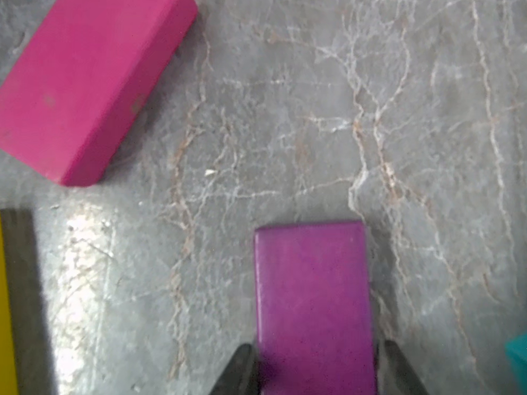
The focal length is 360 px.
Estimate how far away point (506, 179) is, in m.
0.11
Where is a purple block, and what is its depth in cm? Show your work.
Location: (314, 319)
Edges: (260, 354), (373, 348)
Apparent span = sqrt((373 - 260)^2 + (354 - 348)^2) = 113 px
Actual span ≈ 2.8 cm
Distance from the camera = focal length * actual span / apparent span = 360 * 2.8 / 113 = 8.9 cm
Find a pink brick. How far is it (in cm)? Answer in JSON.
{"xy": [81, 80], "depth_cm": 9.4}
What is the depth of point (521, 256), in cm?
10.5
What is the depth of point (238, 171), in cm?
10.7
